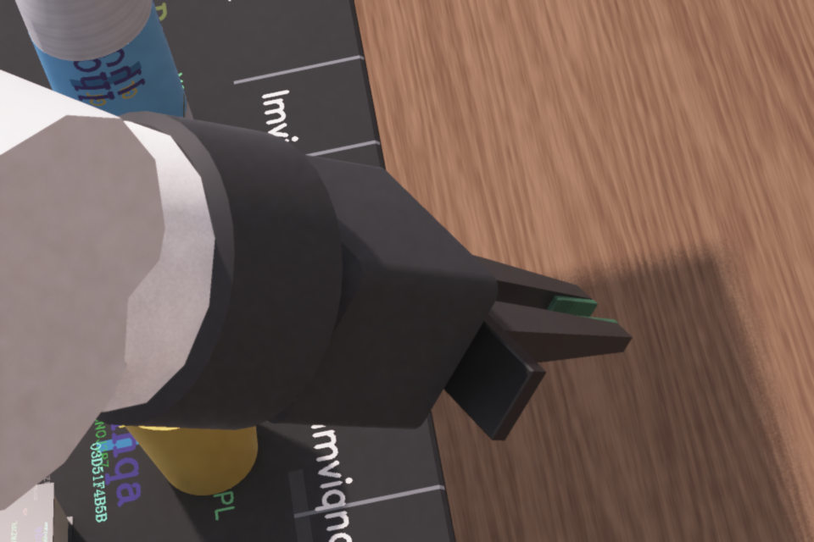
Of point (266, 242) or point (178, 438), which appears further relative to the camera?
point (178, 438)

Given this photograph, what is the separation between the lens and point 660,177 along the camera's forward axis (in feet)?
6.12

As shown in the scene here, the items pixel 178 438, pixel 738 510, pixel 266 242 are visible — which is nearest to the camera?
pixel 266 242

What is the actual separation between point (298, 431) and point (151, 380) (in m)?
0.53

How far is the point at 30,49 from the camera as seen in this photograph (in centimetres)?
117.0

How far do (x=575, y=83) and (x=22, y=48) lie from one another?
0.85 m

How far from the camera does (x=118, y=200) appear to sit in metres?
0.45

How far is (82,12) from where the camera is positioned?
981 millimetres

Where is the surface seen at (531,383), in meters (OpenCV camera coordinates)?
(0.031, 0.028, 0.545)

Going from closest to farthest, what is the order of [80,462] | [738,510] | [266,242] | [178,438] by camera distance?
[266,242] < [178,438] < [80,462] < [738,510]

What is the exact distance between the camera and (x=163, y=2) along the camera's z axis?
1.18m

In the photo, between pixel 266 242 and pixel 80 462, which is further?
pixel 80 462

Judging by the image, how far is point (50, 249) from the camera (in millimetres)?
429

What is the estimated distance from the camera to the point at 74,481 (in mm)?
1009

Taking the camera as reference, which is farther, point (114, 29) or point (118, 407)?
point (114, 29)

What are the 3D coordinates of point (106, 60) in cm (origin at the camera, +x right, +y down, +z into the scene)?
(-14.0, -9.8, 100.6)

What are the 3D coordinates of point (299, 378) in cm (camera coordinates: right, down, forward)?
(-2.5, 2.5, 50.6)

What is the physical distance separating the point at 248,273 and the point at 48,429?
59 mm

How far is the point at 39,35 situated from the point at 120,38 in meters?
0.04

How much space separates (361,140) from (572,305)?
486 mm

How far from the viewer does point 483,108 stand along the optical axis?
6.349 feet

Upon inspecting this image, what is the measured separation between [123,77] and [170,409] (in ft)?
1.80

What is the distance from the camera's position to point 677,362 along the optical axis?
1756 millimetres
